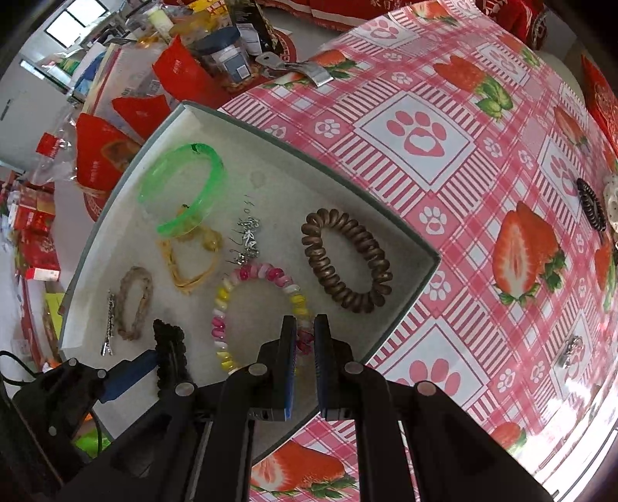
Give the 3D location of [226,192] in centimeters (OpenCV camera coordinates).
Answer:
(-5.2, -4.8, 15.2)

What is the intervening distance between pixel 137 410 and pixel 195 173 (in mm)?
220

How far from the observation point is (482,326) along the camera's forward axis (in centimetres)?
11.8

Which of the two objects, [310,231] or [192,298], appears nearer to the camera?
[310,231]

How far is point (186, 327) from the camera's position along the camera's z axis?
0.484ft

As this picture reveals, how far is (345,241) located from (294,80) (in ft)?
0.519

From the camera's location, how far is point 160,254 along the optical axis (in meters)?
0.158

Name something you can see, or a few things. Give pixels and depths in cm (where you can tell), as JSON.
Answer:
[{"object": "shallow grey-lined tray", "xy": [115, 231], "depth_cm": 16.2}, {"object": "pink strawberry tablecloth", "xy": [482, 154], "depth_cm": 12.9}, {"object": "brown spiral hair tie", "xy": [343, 263]}, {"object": "black spiral tie", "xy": [590, 205]}]

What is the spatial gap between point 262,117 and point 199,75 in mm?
285

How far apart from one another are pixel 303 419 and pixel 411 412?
0.062m

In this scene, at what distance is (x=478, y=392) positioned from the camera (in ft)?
0.367

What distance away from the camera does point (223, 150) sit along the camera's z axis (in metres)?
0.155

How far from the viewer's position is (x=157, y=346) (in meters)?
0.139

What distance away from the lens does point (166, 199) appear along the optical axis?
0.162 metres

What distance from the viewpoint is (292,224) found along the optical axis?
14.2cm

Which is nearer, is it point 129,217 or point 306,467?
point 306,467

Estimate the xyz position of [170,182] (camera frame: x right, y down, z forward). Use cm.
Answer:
(-10.7, -6.6, 16.4)
